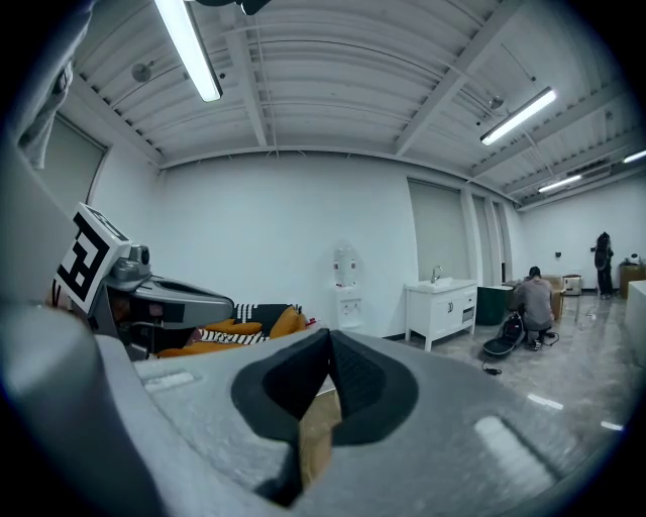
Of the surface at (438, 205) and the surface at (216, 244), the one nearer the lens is the surface at (216, 244).
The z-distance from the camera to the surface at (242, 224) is 1.77 metres.
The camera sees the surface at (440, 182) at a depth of 2.26 metres.
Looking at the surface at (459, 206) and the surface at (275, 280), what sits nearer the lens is the surface at (275, 280).
